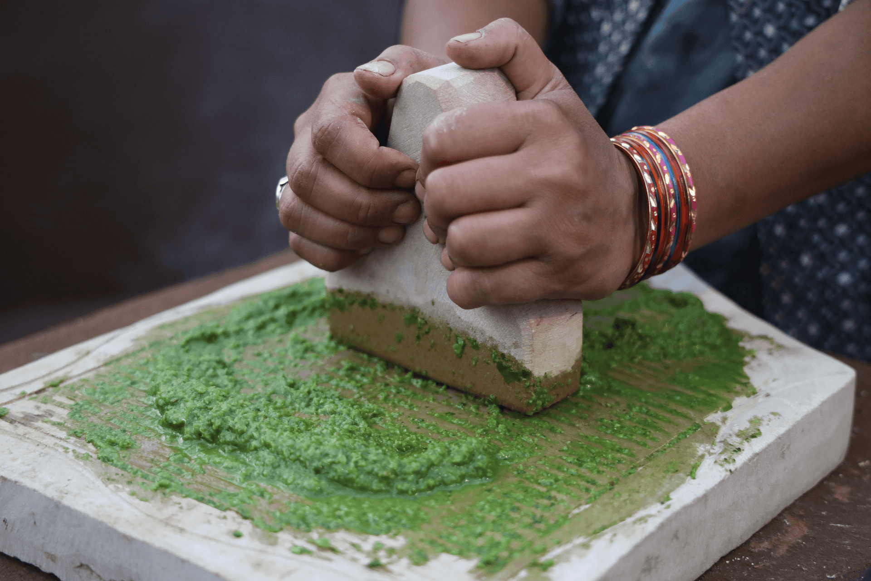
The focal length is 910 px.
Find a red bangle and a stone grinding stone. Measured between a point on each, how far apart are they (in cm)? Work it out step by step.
Red bangle: pixel (660, 200), depth ≈ 36.3 cm
Stone grinding stone: pixel (426, 285), depth ≈ 40.0 cm
Offset in the image plane ≈ 10.0 cm
Depth offset = 40.0 - 36.3 = 3.7 cm
Total distance = √(offset in the image plane² + depth offset²) = √(10.0² + 3.7²) = 10.7 cm
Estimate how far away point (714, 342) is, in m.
0.439
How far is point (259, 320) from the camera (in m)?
0.469
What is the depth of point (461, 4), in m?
0.518
